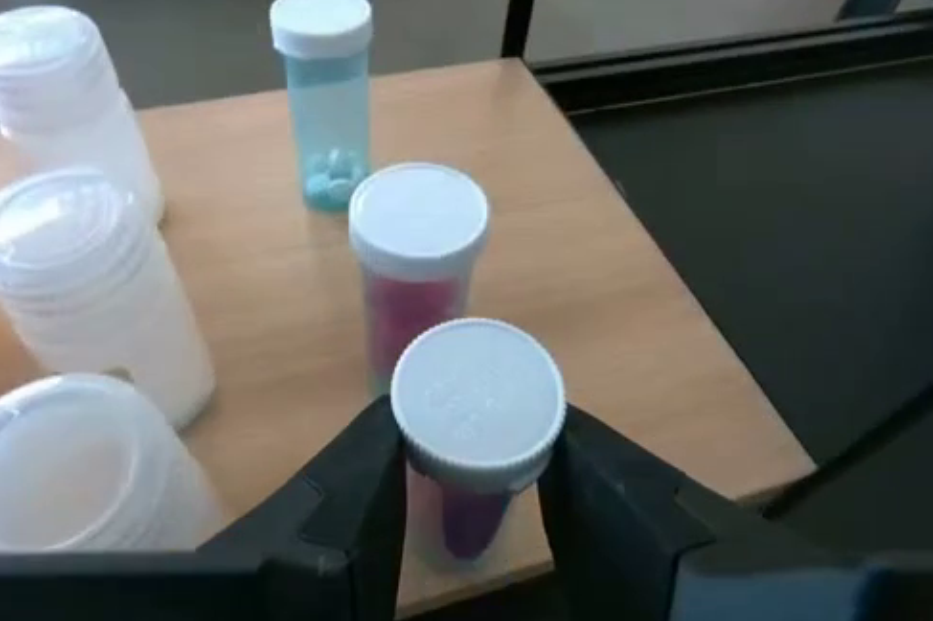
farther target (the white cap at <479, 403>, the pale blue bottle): the pale blue bottle
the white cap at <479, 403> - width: 26 mm
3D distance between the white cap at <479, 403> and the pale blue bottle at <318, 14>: 120 mm
